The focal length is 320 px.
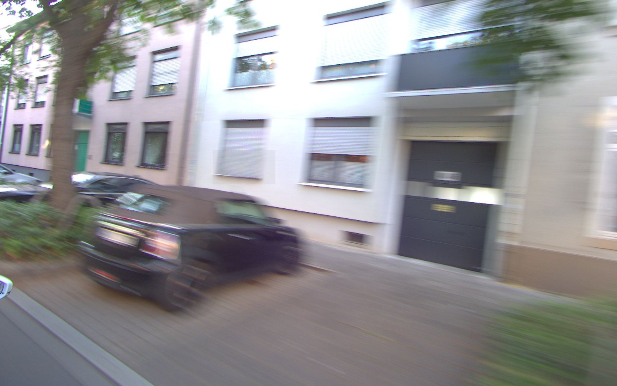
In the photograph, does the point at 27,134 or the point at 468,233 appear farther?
the point at 27,134

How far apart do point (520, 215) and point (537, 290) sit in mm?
1499

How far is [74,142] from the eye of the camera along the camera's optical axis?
198 inches

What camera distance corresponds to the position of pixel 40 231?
177 inches

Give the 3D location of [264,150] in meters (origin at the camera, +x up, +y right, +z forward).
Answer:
(1.62, -1.51, 10.51)

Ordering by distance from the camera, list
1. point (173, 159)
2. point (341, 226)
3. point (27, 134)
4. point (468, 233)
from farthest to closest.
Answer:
point (27, 134), point (173, 159), point (341, 226), point (468, 233)

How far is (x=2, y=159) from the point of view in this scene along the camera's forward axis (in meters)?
23.3

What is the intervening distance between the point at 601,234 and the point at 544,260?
3.44 feet

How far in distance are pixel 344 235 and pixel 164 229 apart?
6.08 meters

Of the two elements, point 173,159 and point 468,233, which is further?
point 173,159

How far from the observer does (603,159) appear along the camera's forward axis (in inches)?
240

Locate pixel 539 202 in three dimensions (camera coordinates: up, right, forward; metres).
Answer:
(-0.01, 4.78, 6.60)

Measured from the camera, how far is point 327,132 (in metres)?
9.29

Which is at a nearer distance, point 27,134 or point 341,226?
point 341,226

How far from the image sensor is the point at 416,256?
8.42 m

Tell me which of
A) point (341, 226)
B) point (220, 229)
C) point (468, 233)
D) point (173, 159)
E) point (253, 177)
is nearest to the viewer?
point (220, 229)

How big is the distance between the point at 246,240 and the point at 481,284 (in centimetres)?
493

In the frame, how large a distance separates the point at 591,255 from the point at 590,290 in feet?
2.09

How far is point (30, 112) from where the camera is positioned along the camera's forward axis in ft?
69.1

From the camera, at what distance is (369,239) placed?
8.46 m

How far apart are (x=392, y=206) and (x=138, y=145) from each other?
11645 mm

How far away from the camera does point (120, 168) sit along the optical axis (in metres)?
14.8

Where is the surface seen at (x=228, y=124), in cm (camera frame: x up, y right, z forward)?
(268, -294, 1146)
